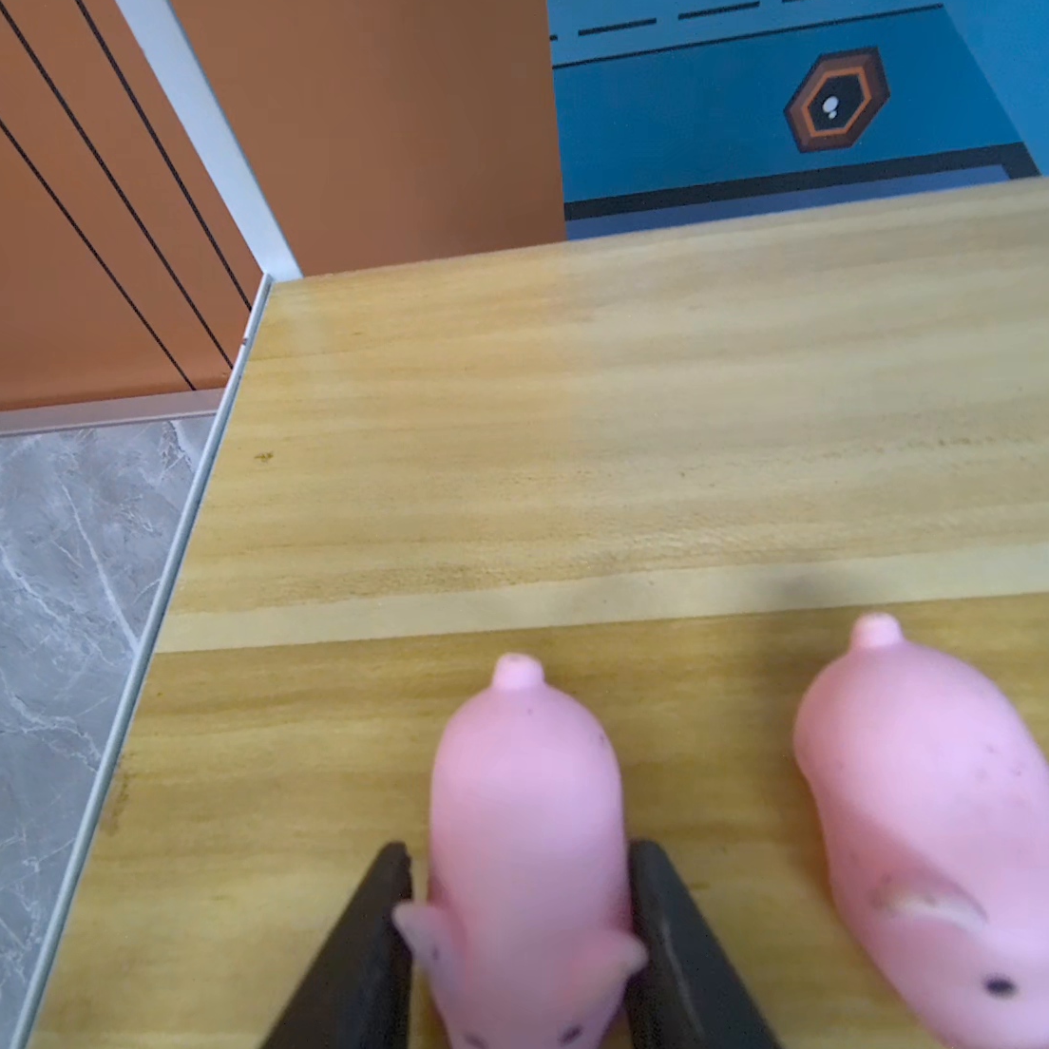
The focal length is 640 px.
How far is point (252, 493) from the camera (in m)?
0.156
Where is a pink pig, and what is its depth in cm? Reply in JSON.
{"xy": [523, 775], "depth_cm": 8.5}
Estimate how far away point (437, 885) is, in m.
0.082
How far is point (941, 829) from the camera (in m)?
0.078
